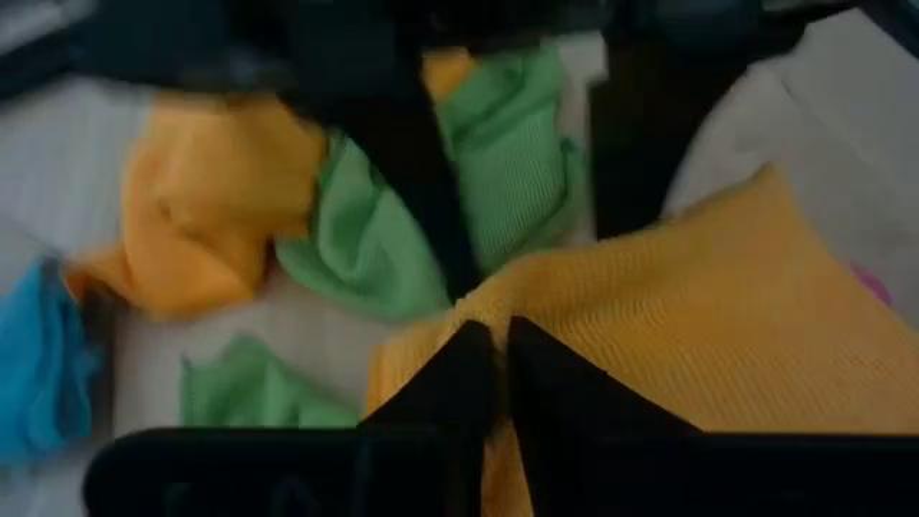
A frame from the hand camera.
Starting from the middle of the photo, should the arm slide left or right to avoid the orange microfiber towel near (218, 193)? right
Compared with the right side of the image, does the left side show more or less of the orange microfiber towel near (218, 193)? more
